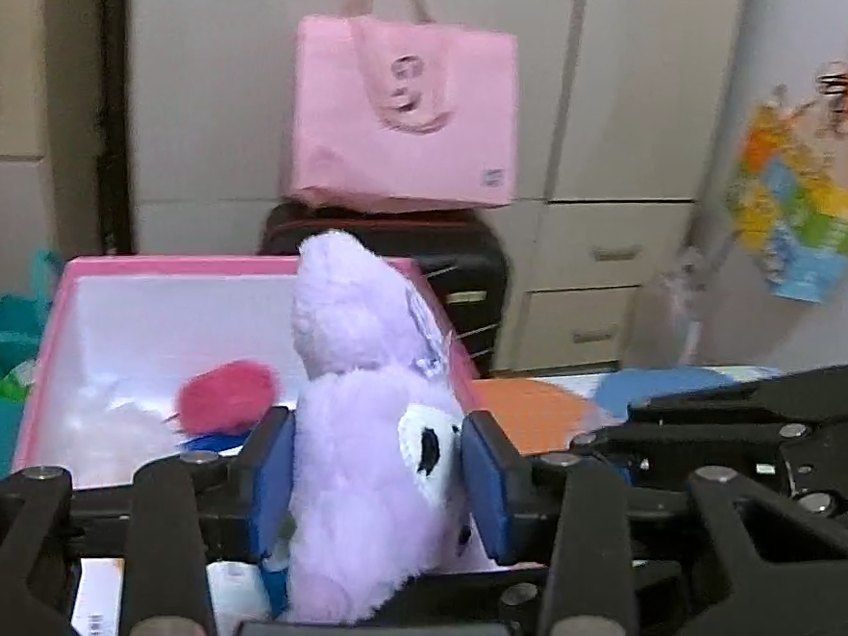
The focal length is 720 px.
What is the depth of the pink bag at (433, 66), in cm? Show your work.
Physical span ~ 31.4 cm
Endpoints: (297, 60), (516, 70)
Apparent span = sqrt((516 - 297)**2 + (70 - 60)**2) = 219 px
Distance from the camera = focal length * physical span / apparent span = 720 * 31.4 / 219 = 103.2 cm
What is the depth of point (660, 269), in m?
1.366
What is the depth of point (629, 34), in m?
1.118
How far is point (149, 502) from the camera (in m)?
0.093
